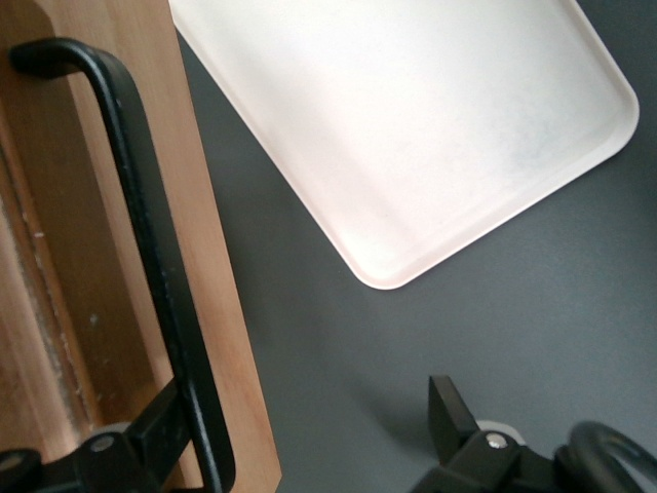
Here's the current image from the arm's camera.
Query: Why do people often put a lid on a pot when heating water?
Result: To boil it faster
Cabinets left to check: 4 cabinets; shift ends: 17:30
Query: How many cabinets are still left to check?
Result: 4 cabinets
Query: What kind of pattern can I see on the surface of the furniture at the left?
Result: Wood grain
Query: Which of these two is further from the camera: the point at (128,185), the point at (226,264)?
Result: the point at (226,264)
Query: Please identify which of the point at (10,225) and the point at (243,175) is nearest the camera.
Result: the point at (10,225)
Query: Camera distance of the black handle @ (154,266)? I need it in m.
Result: 0.122 metres
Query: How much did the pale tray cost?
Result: The photo can't tell
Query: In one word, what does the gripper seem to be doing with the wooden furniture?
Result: Opening
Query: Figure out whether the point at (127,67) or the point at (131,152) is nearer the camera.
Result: the point at (131,152)
